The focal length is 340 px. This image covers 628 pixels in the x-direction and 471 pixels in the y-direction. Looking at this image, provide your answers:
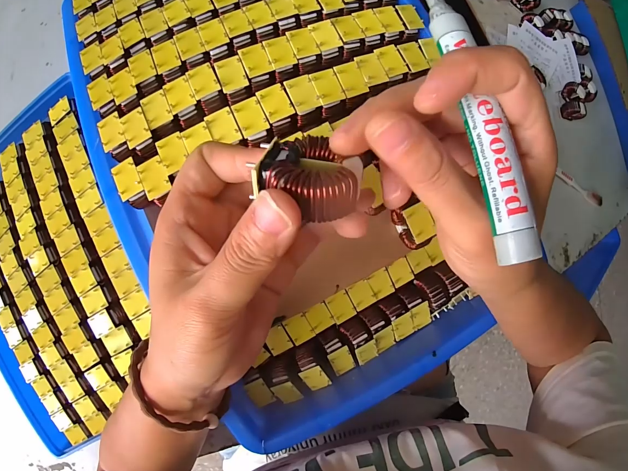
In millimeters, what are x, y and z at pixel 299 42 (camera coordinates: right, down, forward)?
(-11, -137, 213)

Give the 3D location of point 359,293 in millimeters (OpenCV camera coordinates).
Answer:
(36, 46, 263)

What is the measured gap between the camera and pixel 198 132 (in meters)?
0.203

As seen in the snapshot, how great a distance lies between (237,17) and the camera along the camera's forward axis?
20.8 cm

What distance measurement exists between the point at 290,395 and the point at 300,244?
14.7 cm

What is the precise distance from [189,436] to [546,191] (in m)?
0.239

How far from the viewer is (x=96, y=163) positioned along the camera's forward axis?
0.199 meters

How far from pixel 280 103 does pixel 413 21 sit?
13.4 centimetres

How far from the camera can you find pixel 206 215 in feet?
0.451

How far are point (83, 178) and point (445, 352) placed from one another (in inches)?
12.56

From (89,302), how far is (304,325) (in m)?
0.182

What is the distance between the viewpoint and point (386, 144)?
4.16 inches

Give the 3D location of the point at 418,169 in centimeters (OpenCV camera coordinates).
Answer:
(3.4, -2.2, 10.8)

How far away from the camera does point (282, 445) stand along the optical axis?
8.27 inches

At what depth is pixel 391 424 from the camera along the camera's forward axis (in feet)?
1.088

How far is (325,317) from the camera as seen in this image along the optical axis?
0.855 ft

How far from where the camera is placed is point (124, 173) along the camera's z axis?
0.196 metres

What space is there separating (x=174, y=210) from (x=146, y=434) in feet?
0.496
